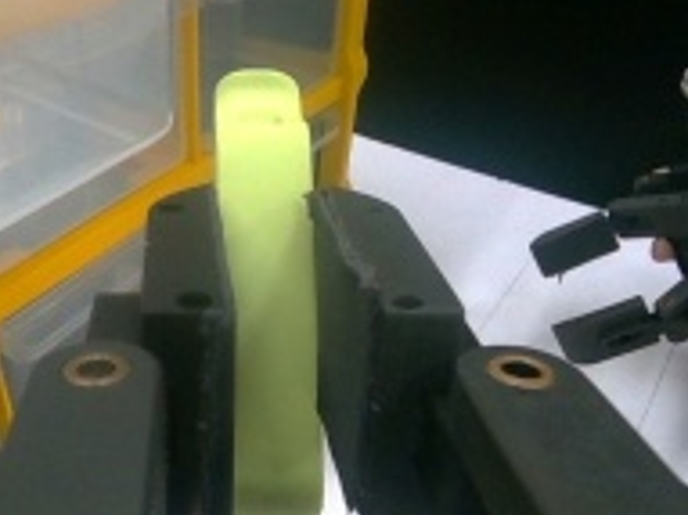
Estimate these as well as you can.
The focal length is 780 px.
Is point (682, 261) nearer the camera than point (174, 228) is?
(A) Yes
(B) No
B
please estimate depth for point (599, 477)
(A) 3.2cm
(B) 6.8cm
B
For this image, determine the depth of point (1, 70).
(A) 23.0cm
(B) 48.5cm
A
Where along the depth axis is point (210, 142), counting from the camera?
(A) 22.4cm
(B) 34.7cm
B
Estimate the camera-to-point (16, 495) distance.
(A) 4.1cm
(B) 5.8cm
B
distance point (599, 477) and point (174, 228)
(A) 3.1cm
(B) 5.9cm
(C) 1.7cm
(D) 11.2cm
B
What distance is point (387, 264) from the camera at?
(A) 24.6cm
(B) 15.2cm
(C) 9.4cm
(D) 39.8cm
C
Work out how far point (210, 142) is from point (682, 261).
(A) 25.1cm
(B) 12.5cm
A
